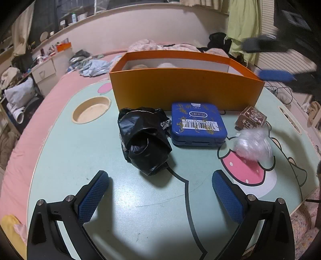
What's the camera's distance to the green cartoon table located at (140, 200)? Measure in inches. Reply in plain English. About 3.8 inches.
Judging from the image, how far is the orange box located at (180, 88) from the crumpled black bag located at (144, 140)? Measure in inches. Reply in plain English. roughly 3.5 inches
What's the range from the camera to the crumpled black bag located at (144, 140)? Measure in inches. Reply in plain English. That's 3.5 inches.
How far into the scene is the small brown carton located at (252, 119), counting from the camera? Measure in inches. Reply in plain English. Looks like 5.3 inches.
